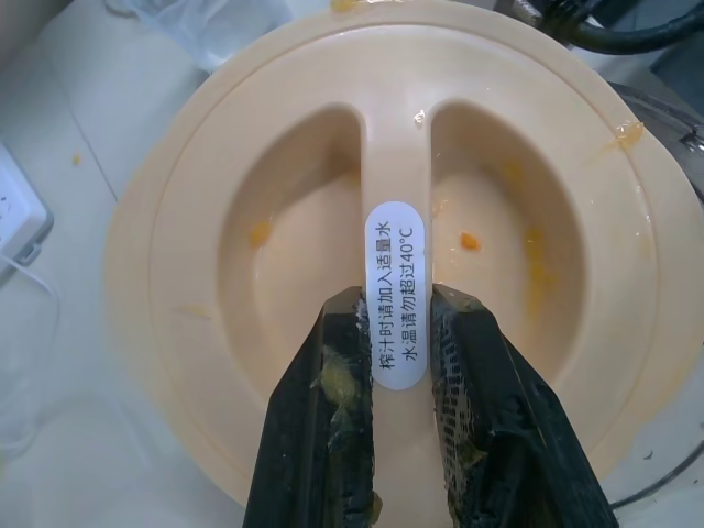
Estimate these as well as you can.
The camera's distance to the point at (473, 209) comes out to 11.7cm.
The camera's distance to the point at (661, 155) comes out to 10.0cm.
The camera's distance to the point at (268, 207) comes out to 11.8cm.
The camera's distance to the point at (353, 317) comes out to 8.6cm.
